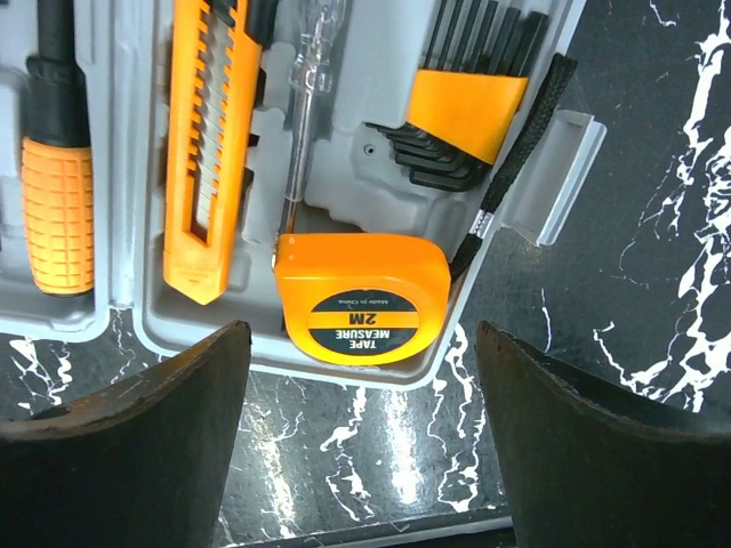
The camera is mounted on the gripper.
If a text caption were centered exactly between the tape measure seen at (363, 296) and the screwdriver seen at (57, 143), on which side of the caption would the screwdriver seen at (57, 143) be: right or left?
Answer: Left.
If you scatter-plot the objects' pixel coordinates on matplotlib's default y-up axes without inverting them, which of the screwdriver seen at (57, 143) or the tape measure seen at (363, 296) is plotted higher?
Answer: The tape measure.
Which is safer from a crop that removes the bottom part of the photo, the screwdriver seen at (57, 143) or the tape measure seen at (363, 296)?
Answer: The screwdriver.
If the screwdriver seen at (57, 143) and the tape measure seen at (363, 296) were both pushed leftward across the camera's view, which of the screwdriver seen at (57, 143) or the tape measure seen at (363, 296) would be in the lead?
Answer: The screwdriver.
